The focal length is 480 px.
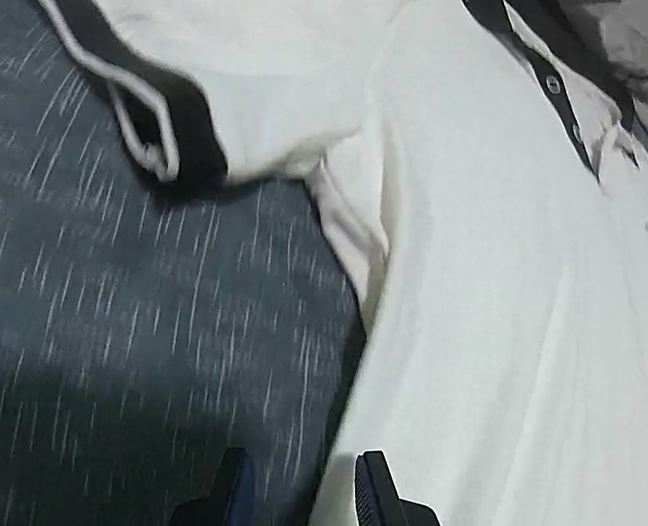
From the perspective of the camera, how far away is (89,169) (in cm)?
12.9

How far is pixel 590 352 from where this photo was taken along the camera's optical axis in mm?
227

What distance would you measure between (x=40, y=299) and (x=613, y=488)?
27.5 centimetres

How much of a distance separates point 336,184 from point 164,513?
0.115 metres

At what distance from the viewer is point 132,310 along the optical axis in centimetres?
12.2

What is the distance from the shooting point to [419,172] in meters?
0.193

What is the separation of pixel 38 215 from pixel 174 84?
0.052m

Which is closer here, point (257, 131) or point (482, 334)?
point (257, 131)

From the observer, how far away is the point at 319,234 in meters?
0.164

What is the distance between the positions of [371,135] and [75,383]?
5.37 inches

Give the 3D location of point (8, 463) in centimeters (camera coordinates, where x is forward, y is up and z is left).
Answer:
(9.0, -4.6, 7.6)

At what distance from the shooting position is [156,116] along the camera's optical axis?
0.117m

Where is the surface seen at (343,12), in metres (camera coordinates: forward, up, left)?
(0.214, 0.124, -0.011)

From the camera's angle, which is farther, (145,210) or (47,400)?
(145,210)

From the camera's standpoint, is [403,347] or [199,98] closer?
[199,98]

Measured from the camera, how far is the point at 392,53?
22.0 cm

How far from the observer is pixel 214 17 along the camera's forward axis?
6.52 inches

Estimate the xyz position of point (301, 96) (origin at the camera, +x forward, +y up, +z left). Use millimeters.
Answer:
(165, 60, 8)

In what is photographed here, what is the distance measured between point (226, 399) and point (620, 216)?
32.7cm

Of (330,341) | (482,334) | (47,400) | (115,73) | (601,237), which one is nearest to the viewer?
(47,400)

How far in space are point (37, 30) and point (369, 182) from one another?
0.134 m

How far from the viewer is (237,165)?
5.32 inches

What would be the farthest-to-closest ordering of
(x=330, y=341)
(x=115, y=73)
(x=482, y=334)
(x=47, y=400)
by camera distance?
(x=482, y=334), (x=330, y=341), (x=115, y=73), (x=47, y=400)
